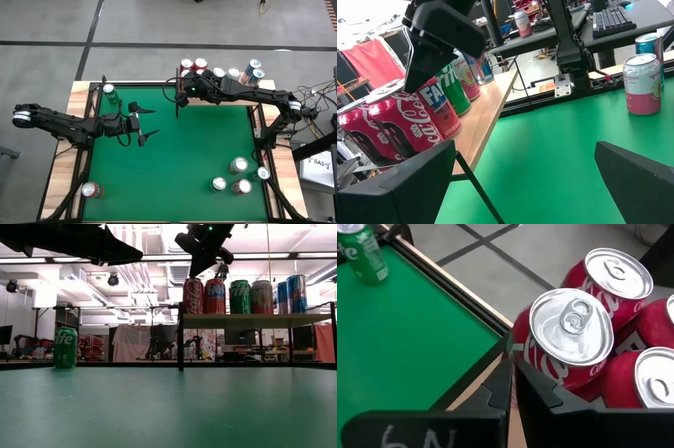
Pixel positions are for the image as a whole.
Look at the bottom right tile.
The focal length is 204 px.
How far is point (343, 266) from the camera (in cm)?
45.6
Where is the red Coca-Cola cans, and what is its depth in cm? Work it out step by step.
Location: (572, 333)
Endpoints: (523, 311), (606, 357)
Span in pixels = √((606 - 523)² + (357 - 311)²) = 95 px
Actual span ≈ 5.5 cm
Depth = focal length × actual span / span in pixels = 204 × 5.5 / 95 = 11.8 cm
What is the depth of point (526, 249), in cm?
190.9
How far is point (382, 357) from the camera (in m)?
0.365
